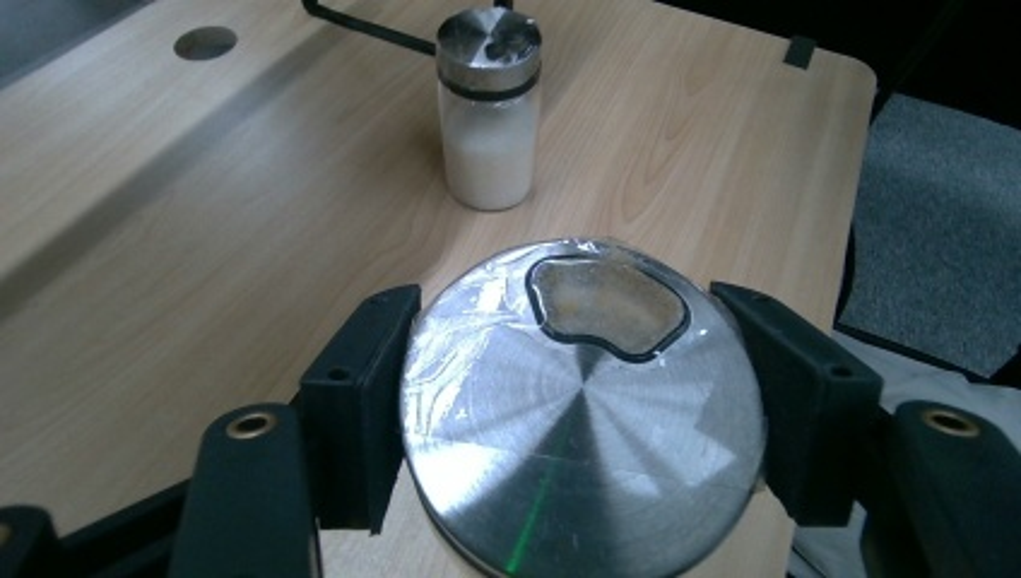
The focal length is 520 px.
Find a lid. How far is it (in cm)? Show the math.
Pixel: (583, 420)
Opposite edges: (400, 407), (759, 407)
Apparent size = 759 - 400 = 359 px
Real size: about 5.5 cm
Depth = focal length * real size / apparent size = 520 * 5.5 / 359 = 8.0 cm
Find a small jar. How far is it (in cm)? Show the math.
Pixel: (490, 42)
Opposite edges: (439, 108), (538, 108)
Apparent size = 538 - 439 = 99 px
Real size: about 7.8 cm
Depth = focal length * real size / apparent size = 520 * 7.8 / 99 = 41.0 cm
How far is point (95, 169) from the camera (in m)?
0.498
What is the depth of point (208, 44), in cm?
62.1
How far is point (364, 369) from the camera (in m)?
0.076
